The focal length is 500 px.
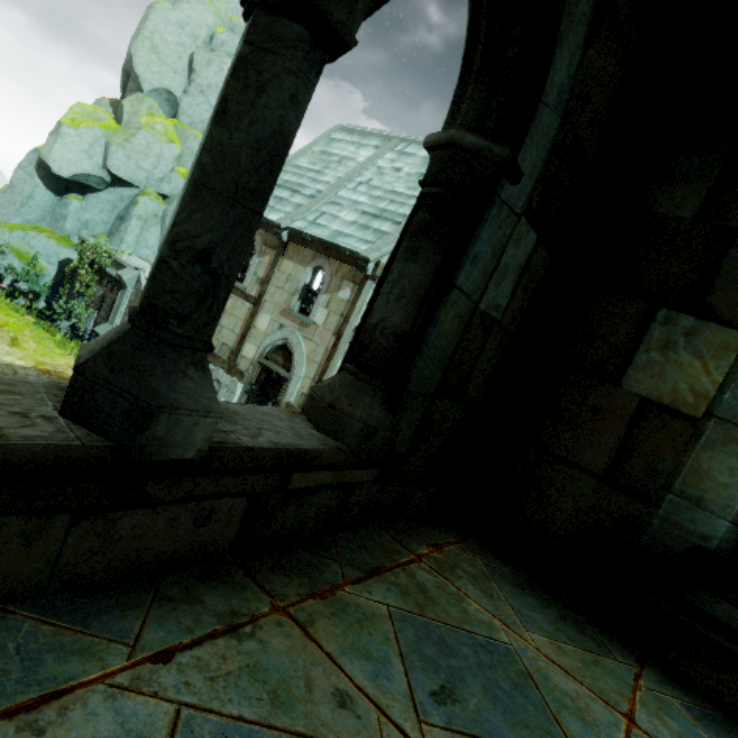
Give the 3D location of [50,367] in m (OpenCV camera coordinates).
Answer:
(-10.63, -0.08, 16.03)

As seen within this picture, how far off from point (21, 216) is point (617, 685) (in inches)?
1161

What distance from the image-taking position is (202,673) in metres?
1.07

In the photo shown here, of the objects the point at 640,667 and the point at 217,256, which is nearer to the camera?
the point at 217,256

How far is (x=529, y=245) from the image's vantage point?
2297mm

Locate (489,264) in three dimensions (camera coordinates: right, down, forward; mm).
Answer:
(476, -424, 2041)

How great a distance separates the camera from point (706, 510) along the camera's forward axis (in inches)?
88.0

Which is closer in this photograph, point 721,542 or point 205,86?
point 721,542

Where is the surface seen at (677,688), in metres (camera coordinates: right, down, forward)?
(1.23, 1.28, 2.08)

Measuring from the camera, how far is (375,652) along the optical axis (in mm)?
1409

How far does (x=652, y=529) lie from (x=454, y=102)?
6.63 ft

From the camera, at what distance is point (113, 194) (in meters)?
24.6

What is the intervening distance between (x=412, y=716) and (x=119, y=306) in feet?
69.1

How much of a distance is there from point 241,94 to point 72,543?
1.04 meters

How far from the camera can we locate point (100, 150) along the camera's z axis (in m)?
23.5

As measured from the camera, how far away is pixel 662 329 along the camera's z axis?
242 centimetres

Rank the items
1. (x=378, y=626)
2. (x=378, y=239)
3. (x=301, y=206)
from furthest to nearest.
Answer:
(x=301, y=206) → (x=378, y=239) → (x=378, y=626)

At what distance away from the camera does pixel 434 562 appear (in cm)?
217

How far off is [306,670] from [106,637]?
48 cm

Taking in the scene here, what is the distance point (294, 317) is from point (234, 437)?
17.2 metres

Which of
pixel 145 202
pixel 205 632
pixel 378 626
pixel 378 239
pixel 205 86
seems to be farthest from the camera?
pixel 205 86

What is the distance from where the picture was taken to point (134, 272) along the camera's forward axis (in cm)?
1911
